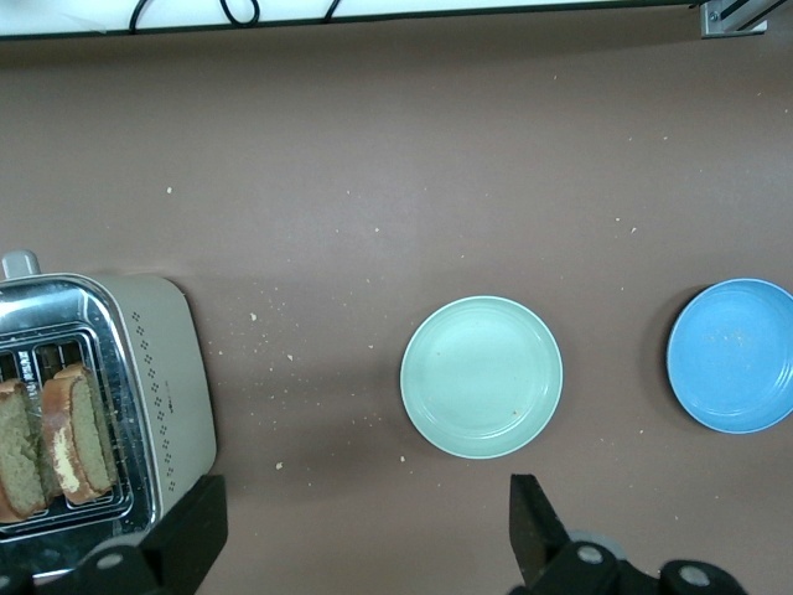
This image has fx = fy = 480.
the 3d offset from hand to the toaster in hand frame

22.5 cm left, 2.2 cm up, 24.0 cm forward

Q: lateral offset of the mint-green plate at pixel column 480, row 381 from the end effector's fingertips.

10.8 cm right

Is the gap between the fingertips and the bread slice at pixel column 72, row 409 smaller than 43 cm?

yes

